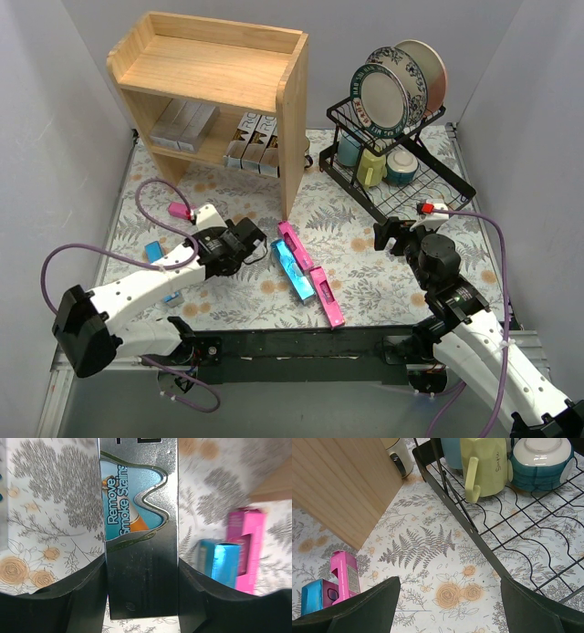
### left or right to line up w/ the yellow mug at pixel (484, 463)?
Right

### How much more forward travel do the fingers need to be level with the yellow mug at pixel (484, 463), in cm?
23.7 cm

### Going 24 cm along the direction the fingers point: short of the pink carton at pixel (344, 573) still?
No

